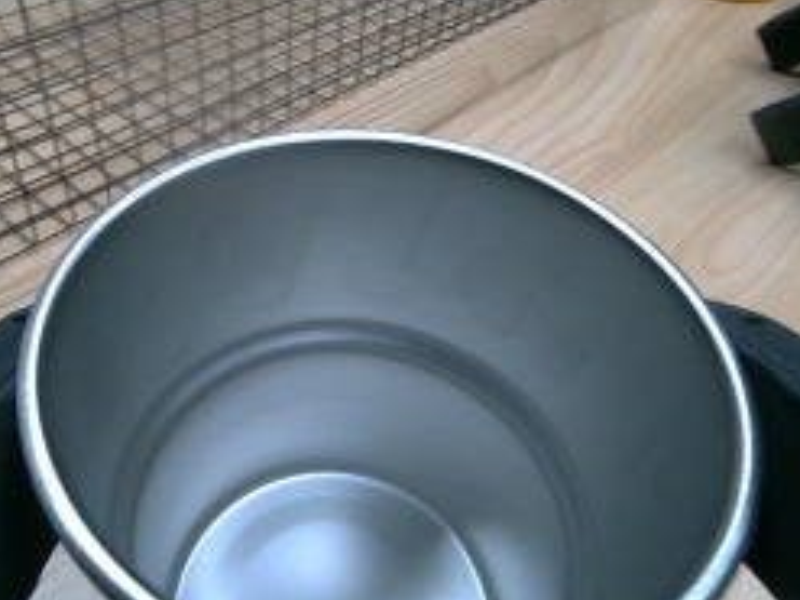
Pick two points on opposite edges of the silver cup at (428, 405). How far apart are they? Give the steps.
Physical size ≈ 6.7 cm
Edges: (21, 405), (746, 405)
Apparent size = 746 - 21 = 725 px
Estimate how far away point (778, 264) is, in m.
0.227
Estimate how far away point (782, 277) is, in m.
0.223
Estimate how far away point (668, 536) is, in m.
0.073
